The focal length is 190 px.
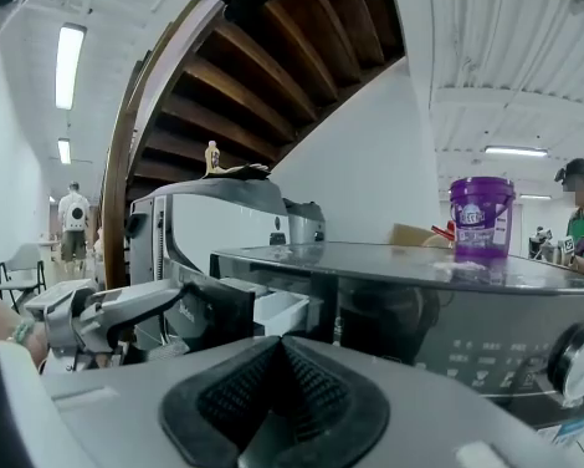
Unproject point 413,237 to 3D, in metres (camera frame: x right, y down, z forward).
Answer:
(0.740, 0.013, 1.045)

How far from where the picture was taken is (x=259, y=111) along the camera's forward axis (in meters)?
1.29

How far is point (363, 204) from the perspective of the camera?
1.50 m

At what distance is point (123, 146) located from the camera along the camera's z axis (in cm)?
103.3

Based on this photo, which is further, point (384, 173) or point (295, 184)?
point (295, 184)

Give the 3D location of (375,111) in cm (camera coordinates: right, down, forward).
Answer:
(73.1, -106.8, 141.9)

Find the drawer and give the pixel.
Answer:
(272, 311)

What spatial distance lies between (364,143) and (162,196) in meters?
1.54

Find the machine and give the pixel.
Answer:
(479,304)

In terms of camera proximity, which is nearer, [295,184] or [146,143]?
[146,143]

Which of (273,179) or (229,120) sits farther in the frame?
(273,179)

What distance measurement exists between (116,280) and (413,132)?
8.427 ft

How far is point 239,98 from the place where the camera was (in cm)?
111.1

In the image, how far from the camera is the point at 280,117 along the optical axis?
4.966 ft

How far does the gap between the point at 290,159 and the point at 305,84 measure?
70.4cm

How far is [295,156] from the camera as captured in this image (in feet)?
5.86

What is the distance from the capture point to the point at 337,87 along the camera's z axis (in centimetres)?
148.2

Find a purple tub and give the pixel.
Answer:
(483,219)

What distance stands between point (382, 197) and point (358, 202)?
0.19m

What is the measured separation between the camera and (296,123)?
65.82 inches
